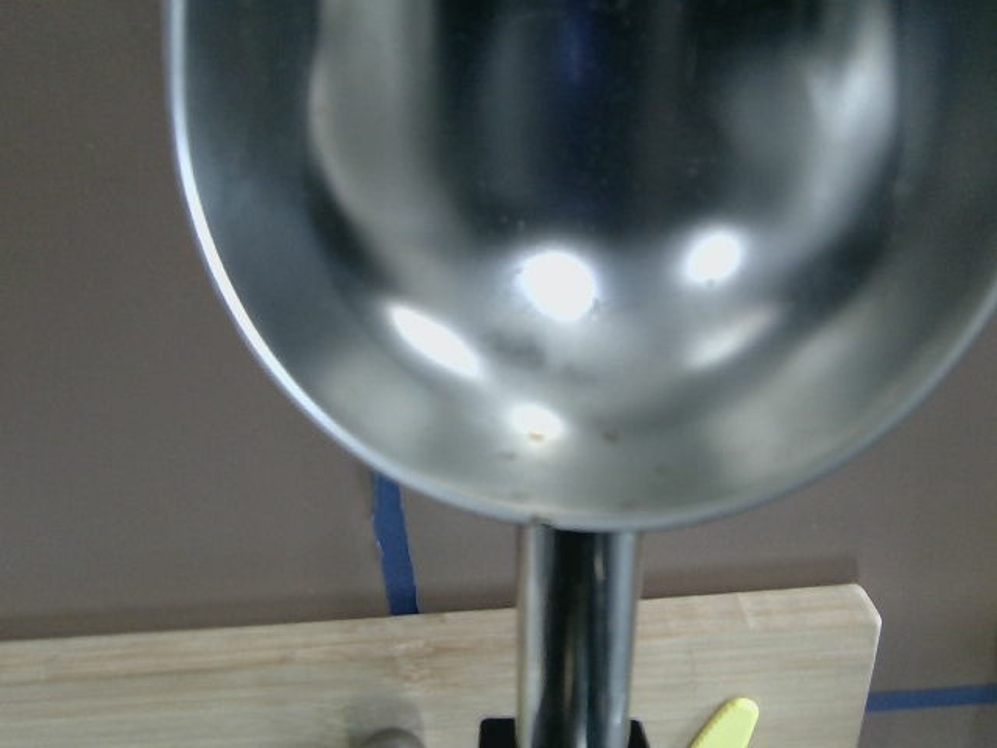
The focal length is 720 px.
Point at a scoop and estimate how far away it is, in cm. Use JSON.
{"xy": [603, 265], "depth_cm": 12.7}
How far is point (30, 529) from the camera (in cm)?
22.3
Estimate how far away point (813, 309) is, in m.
0.12
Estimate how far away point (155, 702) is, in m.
0.23
